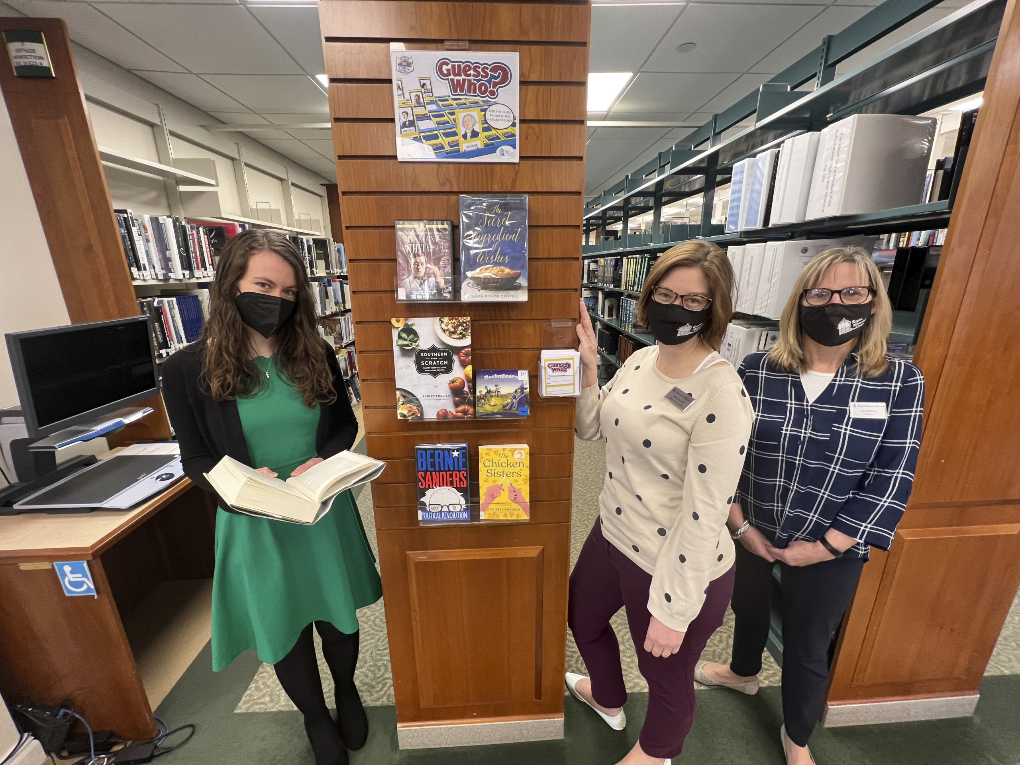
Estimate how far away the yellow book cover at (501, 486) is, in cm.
122.6
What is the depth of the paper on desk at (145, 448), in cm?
207.2
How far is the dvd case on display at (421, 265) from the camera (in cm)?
105.4
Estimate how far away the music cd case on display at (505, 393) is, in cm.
116.2
